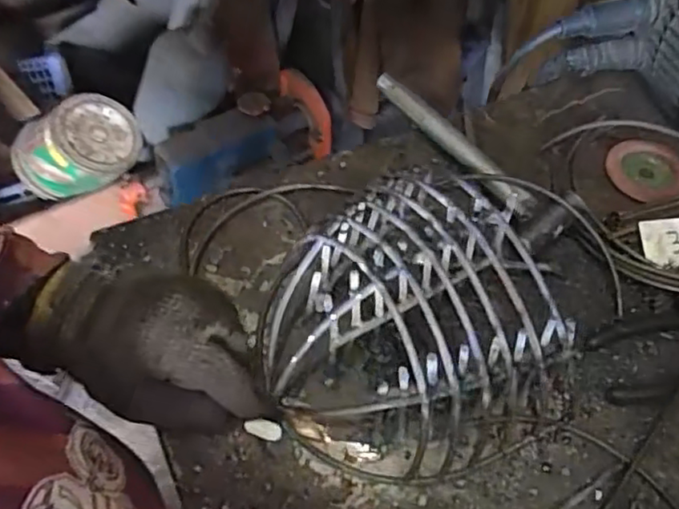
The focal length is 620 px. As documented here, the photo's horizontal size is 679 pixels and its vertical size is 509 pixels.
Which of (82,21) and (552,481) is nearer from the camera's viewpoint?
(552,481)

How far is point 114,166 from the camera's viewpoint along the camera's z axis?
134.6 centimetres

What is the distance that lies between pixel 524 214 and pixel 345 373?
0.207 metres

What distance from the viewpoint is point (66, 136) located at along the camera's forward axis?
1.320 meters

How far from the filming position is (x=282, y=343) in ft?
1.646

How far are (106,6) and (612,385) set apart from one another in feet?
5.529

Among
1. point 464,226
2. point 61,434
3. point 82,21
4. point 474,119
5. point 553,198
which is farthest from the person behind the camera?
point 82,21

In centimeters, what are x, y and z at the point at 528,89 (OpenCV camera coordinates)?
(21.7, -18.9, 67.0)

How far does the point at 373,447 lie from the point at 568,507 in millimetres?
140

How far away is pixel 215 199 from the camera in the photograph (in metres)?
0.562

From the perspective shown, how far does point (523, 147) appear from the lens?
618 millimetres

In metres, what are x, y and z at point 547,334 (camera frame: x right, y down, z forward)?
(0.136, 0.051, 0.390)

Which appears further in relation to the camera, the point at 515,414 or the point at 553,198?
the point at 553,198

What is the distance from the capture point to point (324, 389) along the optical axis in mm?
473

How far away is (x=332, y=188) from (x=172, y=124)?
0.849 meters

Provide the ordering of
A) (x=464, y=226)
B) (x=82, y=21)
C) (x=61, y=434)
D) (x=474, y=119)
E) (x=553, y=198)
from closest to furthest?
(x=61, y=434) < (x=464, y=226) < (x=553, y=198) < (x=474, y=119) < (x=82, y=21)

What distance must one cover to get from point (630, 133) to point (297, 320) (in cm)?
39.4

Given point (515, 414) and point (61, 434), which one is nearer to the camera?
point (61, 434)

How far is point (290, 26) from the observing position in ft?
4.628

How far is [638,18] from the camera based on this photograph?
58.2cm

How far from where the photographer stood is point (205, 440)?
44.8 cm

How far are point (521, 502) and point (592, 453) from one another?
0.064 m

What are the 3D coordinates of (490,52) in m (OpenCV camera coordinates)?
(0.365, -0.486, 1.417)
